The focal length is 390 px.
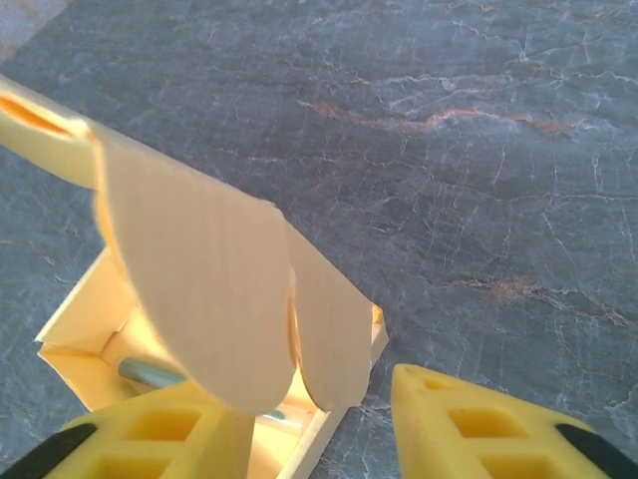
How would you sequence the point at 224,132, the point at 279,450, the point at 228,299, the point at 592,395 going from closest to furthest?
the point at 228,299, the point at 592,395, the point at 279,450, the point at 224,132

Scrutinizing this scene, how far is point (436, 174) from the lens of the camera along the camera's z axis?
0.227 meters

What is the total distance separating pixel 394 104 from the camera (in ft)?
0.840

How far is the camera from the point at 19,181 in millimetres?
335

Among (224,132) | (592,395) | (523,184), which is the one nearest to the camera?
(592,395)

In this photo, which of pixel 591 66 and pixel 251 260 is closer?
pixel 251 260

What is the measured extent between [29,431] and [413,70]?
1.089 feet

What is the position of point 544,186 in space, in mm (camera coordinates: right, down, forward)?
(118, -27, 207)

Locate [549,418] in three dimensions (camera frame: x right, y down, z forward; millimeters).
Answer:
(39, 31, 66)

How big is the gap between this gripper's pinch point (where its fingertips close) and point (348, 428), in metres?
0.109

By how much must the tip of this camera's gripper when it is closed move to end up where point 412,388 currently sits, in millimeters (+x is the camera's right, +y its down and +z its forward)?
(17, -5, -16)

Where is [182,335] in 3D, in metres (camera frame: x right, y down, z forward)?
(-0.019, 0.014, 0.053)

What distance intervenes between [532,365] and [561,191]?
0.302 ft

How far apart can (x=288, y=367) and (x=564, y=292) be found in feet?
0.529

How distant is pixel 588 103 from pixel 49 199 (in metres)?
0.388

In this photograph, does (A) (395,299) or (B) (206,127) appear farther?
(B) (206,127)

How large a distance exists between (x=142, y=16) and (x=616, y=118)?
41.7cm

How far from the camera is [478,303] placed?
19.2cm

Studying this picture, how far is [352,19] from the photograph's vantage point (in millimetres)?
300

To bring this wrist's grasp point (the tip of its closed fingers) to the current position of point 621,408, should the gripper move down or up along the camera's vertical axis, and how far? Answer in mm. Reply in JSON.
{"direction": "down", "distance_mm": 36}

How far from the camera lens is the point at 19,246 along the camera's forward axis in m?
0.301

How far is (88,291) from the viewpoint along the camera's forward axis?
212mm

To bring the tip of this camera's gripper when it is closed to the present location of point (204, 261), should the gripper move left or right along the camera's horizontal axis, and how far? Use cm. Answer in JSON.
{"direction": "left", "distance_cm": 1.8}

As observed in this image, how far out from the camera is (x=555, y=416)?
0.219 ft

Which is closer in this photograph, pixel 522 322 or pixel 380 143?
pixel 522 322

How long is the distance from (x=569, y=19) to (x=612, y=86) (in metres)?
0.059

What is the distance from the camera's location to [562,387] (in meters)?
0.168
